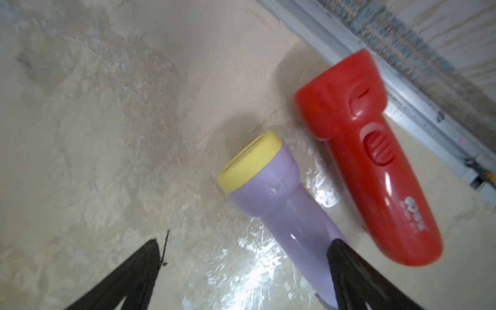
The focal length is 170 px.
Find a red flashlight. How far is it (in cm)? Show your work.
Position in the image: (341, 102)
Edge pixels: (329, 69), (413, 266)
Apparent span = sqrt((413 - 329)^2 + (266 - 69)^2) = 214 px
True span ≈ 11.8 cm
Depth = focal length * true span / apparent span = 170 * 11.8 / 214 = 9.4 cm
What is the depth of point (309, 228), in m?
0.103
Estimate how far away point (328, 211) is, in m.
0.134
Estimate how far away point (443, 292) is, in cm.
13.6
